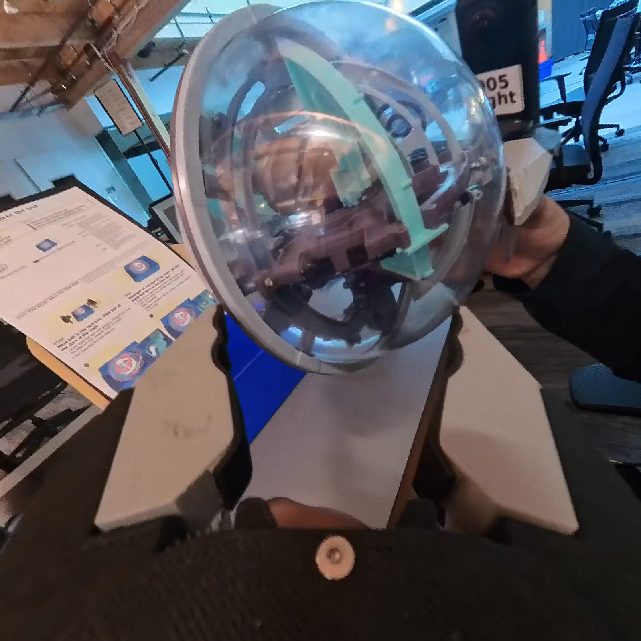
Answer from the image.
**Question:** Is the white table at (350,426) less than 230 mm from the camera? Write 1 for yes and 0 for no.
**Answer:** 0

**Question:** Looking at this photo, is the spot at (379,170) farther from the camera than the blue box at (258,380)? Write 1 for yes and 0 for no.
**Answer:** 0

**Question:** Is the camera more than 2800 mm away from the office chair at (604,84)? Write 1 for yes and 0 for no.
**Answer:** 0

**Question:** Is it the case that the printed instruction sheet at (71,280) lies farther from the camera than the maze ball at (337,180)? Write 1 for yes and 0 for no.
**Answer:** 1

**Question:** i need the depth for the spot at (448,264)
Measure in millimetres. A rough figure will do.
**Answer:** 120

